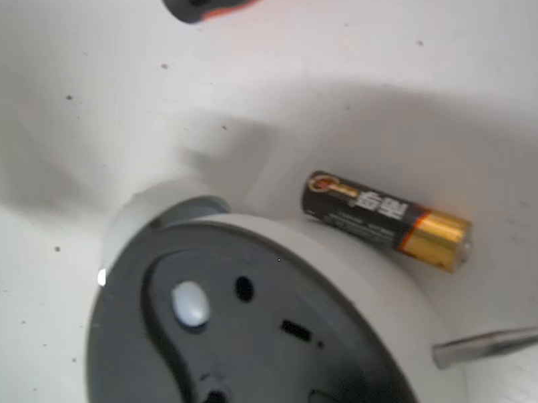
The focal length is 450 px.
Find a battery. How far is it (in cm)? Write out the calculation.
Pixel: (393, 223)
Opposite edges: (304, 189), (468, 250)
Size in the image = √((468 - 304)² + (250 - 189)²) = 175 px
Actual size ≈ 5.0 cm
Depth = focal length × actual size / size in the image = 450 × 5.0 / 175 = 12.9 cm
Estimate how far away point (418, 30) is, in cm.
12.8
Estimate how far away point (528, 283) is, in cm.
12.0
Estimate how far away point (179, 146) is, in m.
0.188
